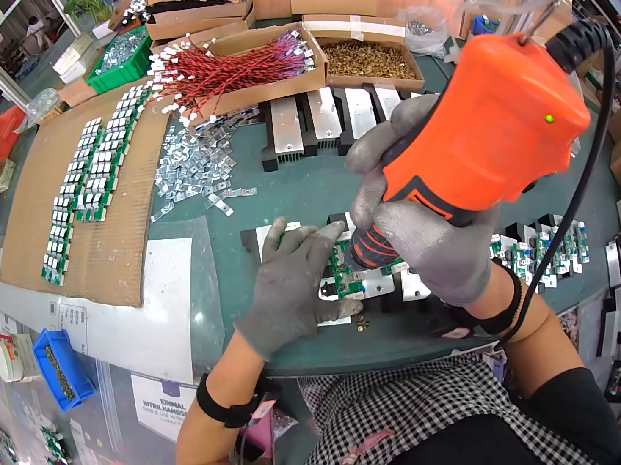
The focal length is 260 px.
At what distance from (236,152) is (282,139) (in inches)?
3.40

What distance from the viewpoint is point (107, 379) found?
29.0cm

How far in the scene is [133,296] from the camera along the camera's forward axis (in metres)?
0.331

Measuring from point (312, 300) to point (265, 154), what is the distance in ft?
0.729

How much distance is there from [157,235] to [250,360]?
0.265m

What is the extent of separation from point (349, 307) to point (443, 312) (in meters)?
0.104

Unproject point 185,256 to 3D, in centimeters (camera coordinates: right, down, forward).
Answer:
(-18.6, 3.7, 35.9)

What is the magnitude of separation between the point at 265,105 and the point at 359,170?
33.4 centimetres

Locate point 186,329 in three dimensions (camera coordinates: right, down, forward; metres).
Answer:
(-0.176, 0.141, 0.325)

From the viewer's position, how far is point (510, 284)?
17.5 cm

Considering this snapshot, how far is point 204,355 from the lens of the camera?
0.315m

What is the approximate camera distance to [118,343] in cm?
30.9

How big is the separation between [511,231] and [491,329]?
0.257 metres

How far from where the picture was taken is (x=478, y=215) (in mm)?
110

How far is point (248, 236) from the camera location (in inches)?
13.10

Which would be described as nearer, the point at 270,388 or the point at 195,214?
the point at 270,388

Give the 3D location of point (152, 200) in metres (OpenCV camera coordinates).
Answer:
(-0.268, -0.055, 0.385)

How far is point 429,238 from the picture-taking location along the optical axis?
0.100 m

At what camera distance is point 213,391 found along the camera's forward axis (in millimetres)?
224
